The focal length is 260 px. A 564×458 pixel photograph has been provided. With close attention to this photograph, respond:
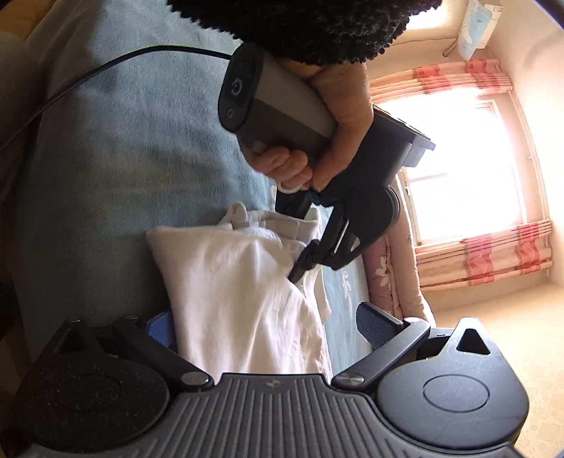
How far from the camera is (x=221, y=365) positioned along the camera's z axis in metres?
0.152

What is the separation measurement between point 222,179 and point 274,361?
153mm

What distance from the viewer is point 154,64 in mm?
150

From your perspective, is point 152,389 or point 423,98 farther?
point 423,98

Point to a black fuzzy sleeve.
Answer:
[310,25]

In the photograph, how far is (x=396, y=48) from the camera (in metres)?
1.926

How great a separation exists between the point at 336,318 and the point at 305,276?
0.673 ft

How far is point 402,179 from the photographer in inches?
93.48

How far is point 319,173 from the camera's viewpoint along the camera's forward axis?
161mm

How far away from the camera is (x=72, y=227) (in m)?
0.099

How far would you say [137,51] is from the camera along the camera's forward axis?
134 mm

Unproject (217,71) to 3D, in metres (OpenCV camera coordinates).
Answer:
(-0.056, -0.176, 0.225)

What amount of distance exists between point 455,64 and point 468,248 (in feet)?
6.507

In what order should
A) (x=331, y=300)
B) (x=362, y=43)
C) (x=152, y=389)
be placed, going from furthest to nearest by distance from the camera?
(x=331, y=300) → (x=362, y=43) → (x=152, y=389)

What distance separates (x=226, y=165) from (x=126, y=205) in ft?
0.359

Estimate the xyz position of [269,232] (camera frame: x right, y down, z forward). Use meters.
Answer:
(-0.003, -0.008, 0.211)

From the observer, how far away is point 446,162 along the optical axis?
2222 mm

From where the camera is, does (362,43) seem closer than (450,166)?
Yes
